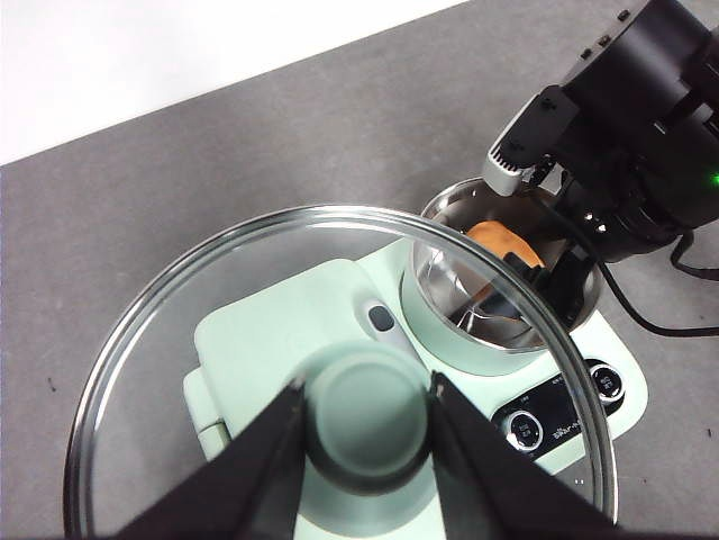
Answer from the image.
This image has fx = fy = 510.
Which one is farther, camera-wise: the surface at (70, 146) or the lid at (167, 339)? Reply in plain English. Farther: the surface at (70, 146)
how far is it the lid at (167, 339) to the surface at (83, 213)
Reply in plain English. Just about 18.4 cm.
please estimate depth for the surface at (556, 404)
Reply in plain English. Its depth is about 45.0 cm.
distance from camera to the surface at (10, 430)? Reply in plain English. Estimated at 47.3 cm.
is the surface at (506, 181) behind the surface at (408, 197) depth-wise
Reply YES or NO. NO
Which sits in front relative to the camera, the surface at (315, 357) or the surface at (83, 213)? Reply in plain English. Should be the surface at (315, 357).
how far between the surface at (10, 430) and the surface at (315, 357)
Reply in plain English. Around 48.9 cm.
